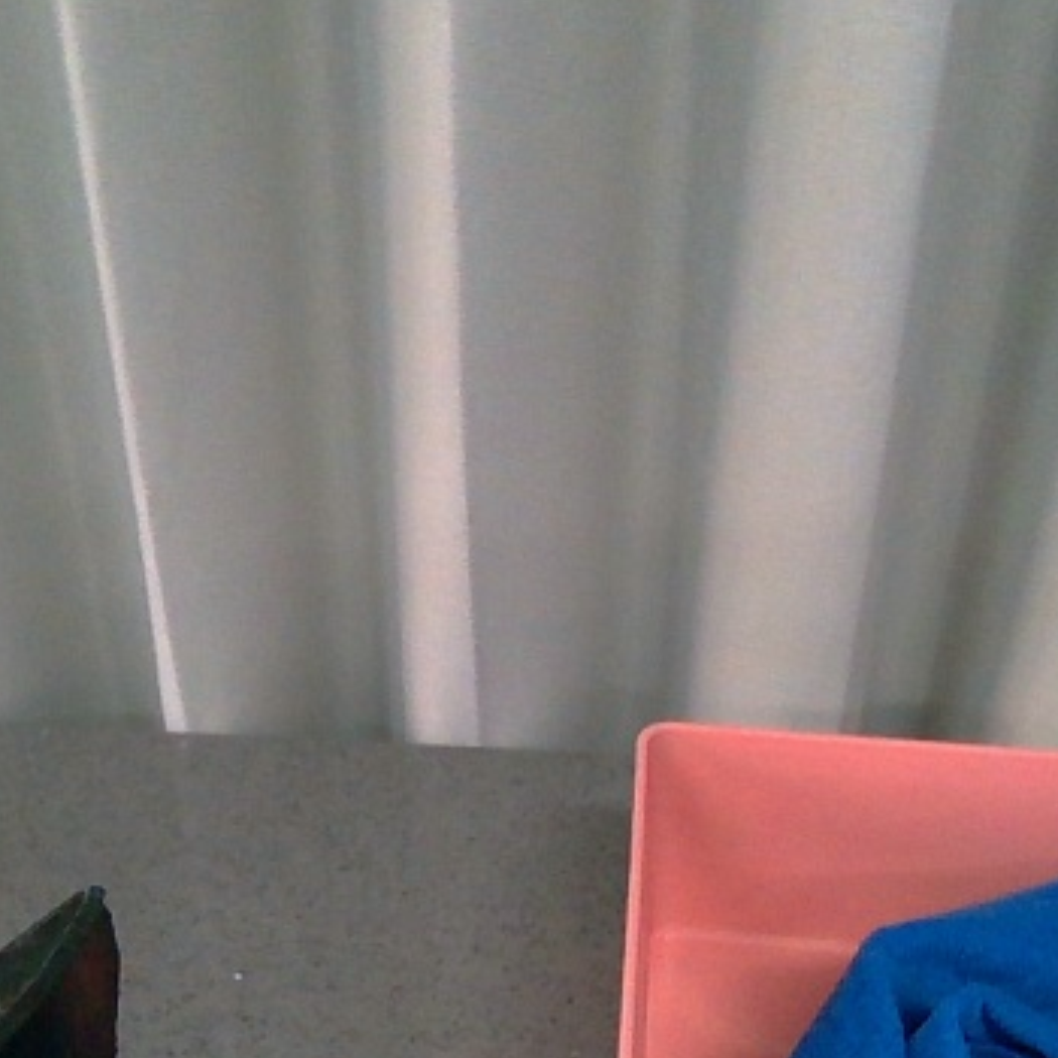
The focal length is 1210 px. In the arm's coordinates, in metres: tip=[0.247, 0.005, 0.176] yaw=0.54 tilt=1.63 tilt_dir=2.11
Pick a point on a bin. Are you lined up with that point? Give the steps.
Bin: at (681, 920)
Where the gripper would land if lowered straight down: below the picture
Gap right in the picture ≈ 0.065 m
Gap up in the picture ≈ 0.339 m
Picture right, in the arm's axes = (cos(yaw), sin(yaw)) = (cos(0.54), sin(0.54)) = (0.858, 0.514)
Picture up, in the arm's axes = (-sin(yaw), cos(yaw)) = (-0.514, 0.858)
Move = gap right × picture right + gap up × picture up = 0.065 × (0.858, 0.514) + 0.339 × (-0.514, 0.858) = (-0.118, 0.324) m
Target = tip + move = (0.247, 0.005) + (-0.118, 0.324) = (0.129, 0.329) m
Distance to move = √((-0.118)² + 0.324²) = 0.345 m
Lined up (within 0.02 m)? 0.345 ≥ 0.02, so no
